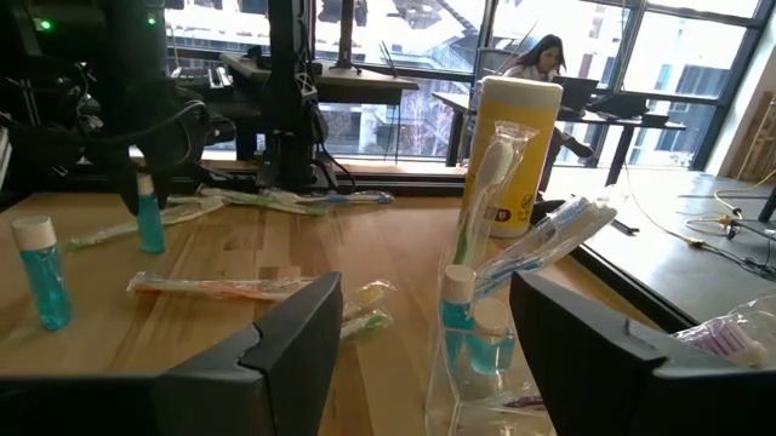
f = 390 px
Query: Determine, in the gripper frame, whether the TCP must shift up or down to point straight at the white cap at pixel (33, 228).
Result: Down
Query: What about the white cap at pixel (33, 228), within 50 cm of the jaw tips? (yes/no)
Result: Yes
